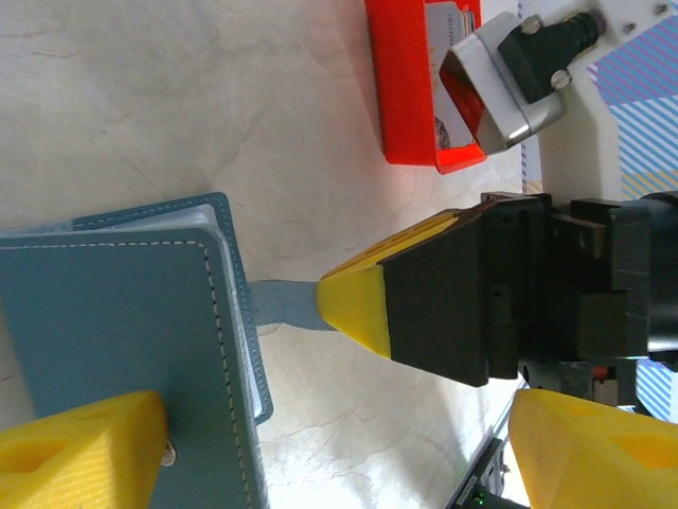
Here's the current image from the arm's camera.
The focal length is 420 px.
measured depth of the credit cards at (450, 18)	258 millimetres
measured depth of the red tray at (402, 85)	245 millimetres
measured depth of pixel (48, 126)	124 millimetres
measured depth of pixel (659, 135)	505 millimetres
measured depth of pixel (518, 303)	145 millimetres
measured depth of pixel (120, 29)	139 millimetres
